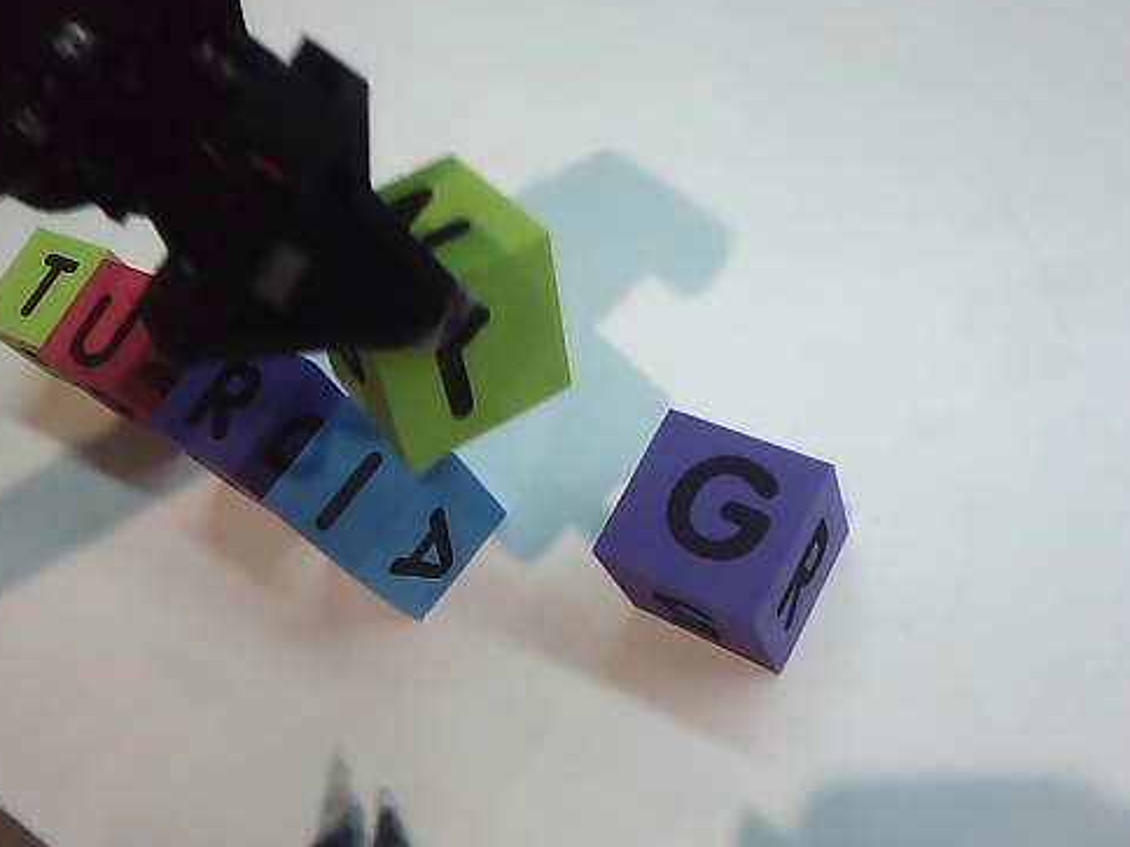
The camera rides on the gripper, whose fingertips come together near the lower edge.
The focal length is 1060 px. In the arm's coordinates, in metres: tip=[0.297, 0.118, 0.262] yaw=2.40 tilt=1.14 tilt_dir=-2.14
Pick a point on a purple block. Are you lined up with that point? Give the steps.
Purple block: pixel (727, 528)
Going straight down, the gripper lands: below the picture
Offset right in the picture ≈ 0.014 m
Offset up in the picture ≈ 0.111 m
Picture right, in the arm's axes = (cos(yaw), sin(yaw)) = (cos(2.40), sin(2.40)) = (-0.737, 0.675)
Picture up, in the arm's axes = (-sin(yaw), cos(yaw)) = (-0.675, -0.737)
Move = offset right × picture right + offset up × picture up = 0.014 × (-0.737, 0.675) + 0.111 × (-0.675, -0.737) = (-0.085, -0.072) m
New position = tip + move = (0.297, 0.118) + (-0.085, -0.072) = (0.212, 0.046) m
Length of the move = √((-0.085)² + (-0.072)²) = 0.111 m
Lined up (within 0.02 m)? 0.111 ≥ 0.02, so no
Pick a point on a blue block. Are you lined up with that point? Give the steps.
Blue block: pixel (395, 528)
Going straight down, the gripper lands: below the picture
Offset right in the picture ≈ -0.099 m
Offset up in the picture ≈ 0.137 m
Picture right, in the arm's axes = (cos(yaw), sin(yaw)) = (cos(2.40), sin(2.40)) = (-0.737, 0.675)
Picture up, in the arm's axes = (-sin(yaw), cos(yaw)) = (-0.675, -0.737)
Move = offset right × picture right + offset up × picture up = -0.099 × (-0.737, 0.675) + 0.137 × (-0.675, -0.737) = (-0.020, -0.168) m
New position = tip + move = (0.297, 0.118) + (-0.020, -0.168) = (0.277, -0.050) m
Length of the move = √((-0.020)² + (-0.168)²) = 0.169 m
Lined up (within 0.02 m)? 0.169 ≥ 0.02, so no
